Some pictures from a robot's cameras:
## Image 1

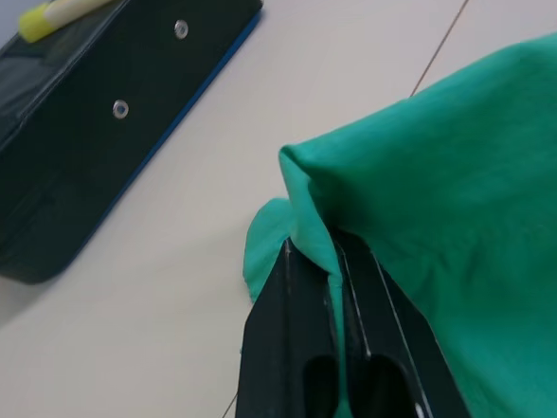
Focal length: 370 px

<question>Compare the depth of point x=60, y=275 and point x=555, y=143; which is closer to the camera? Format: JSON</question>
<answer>{"estimate": "point x=555, y=143"}</answer>
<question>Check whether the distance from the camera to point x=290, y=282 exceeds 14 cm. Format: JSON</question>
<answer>{"estimate": false}</answer>
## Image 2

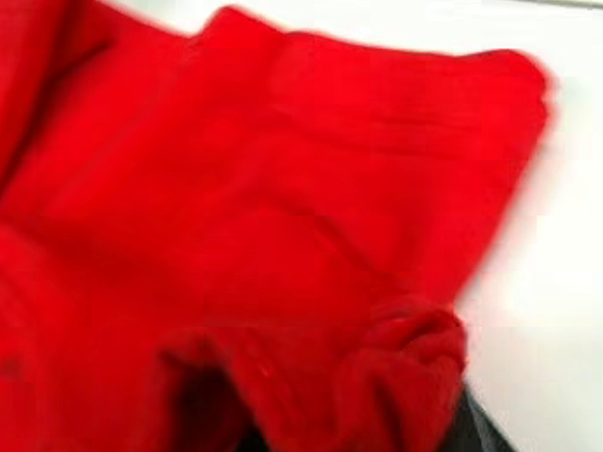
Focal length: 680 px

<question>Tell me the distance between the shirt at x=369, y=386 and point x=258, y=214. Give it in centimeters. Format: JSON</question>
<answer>{"estimate_cm": 7.0}</answer>
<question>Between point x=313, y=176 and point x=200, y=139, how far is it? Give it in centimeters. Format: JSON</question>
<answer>{"estimate_cm": 3.7}</answer>
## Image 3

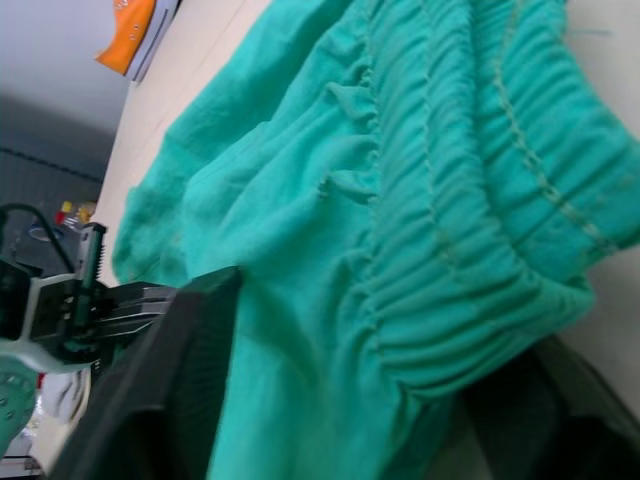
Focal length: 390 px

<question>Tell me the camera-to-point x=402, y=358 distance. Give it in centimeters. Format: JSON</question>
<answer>{"estimate_cm": 6.5}</answer>
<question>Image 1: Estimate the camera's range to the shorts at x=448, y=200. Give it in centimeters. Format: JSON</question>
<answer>{"estimate_cm": 8.2}</answer>
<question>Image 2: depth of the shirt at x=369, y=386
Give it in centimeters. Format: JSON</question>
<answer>{"estimate_cm": 6.5}</answer>
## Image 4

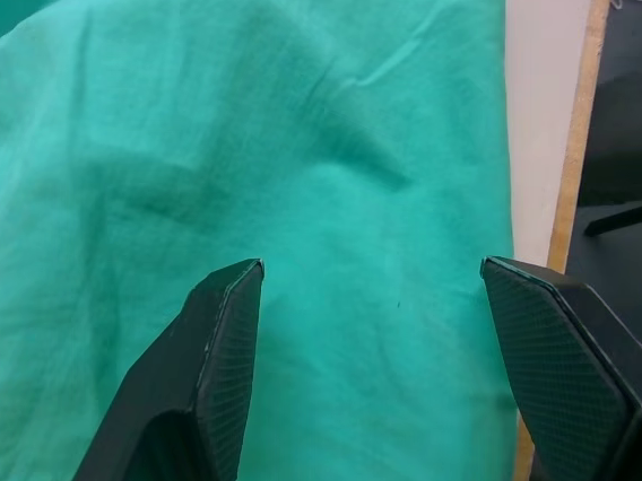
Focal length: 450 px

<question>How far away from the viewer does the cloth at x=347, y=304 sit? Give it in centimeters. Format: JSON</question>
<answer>{"estimate_cm": 10.6}</answer>
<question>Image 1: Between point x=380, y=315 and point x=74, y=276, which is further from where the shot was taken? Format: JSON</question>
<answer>{"estimate": "point x=74, y=276"}</answer>
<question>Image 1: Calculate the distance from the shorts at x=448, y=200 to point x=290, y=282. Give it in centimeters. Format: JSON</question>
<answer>{"estimate_cm": 4.2}</answer>
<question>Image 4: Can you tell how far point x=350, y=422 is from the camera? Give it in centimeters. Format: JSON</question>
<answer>{"estimate_cm": 10.0}</answer>
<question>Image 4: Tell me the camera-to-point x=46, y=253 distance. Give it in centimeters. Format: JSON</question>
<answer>{"estimate_cm": 8.8}</answer>
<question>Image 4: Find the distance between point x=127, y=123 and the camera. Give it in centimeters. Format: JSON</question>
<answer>{"estimate_cm": 9.8}</answer>
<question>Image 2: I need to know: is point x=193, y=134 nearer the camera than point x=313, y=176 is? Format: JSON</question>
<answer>{"estimate": false}</answer>
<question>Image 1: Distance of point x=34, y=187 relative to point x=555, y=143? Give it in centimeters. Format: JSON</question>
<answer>{"estimate_cm": 29.0}</answer>
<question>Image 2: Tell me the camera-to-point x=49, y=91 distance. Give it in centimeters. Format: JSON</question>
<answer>{"estimate_cm": 18.1}</answer>
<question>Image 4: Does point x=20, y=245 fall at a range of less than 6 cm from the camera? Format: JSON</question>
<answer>{"estimate": false}</answer>
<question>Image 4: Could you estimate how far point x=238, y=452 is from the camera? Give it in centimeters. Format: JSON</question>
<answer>{"estimate_cm": 7.3}</answer>
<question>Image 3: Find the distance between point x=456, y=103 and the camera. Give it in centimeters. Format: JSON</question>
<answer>{"estimate_cm": 6.4}</answer>
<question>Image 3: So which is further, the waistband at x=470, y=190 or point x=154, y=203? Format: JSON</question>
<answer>{"estimate": "point x=154, y=203"}</answer>
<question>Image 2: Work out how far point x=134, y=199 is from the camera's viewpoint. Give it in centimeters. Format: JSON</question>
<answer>{"estimate_cm": 15.3}</answer>
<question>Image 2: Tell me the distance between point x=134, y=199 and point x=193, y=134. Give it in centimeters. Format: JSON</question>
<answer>{"estimate_cm": 2.0}</answer>
